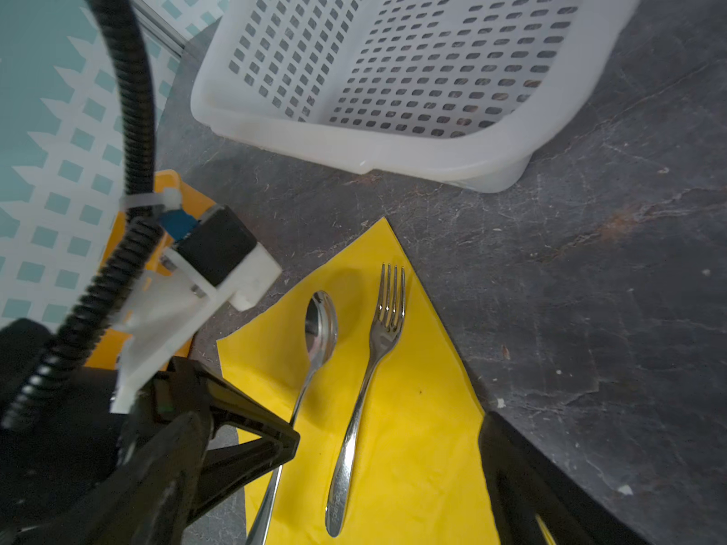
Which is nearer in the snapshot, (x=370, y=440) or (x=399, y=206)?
(x=370, y=440)

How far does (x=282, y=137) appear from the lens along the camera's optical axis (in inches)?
6.02

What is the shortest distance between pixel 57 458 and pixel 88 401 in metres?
0.019

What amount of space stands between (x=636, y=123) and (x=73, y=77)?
0.792 m

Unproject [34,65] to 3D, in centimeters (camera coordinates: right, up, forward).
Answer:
(-55.6, 32.7, 45.9)

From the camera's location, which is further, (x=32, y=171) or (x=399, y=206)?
(x=32, y=171)

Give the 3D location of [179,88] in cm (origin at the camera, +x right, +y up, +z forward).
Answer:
(-35.4, 33.0, 54.5)

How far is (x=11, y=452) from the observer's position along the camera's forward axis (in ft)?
0.322

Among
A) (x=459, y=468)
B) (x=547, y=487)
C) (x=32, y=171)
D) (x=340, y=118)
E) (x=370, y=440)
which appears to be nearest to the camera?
(x=547, y=487)

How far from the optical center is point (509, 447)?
0.088 m

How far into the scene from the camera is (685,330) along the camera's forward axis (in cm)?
14.5

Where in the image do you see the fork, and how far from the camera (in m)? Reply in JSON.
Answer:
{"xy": [364, 392], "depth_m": 0.207}

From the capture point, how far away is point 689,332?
0.144 meters

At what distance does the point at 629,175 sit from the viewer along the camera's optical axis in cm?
16.7

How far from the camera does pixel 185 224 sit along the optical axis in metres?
0.135

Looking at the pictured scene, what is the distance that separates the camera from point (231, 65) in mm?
234

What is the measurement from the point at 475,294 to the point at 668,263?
0.084 m

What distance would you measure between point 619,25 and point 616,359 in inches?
5.13
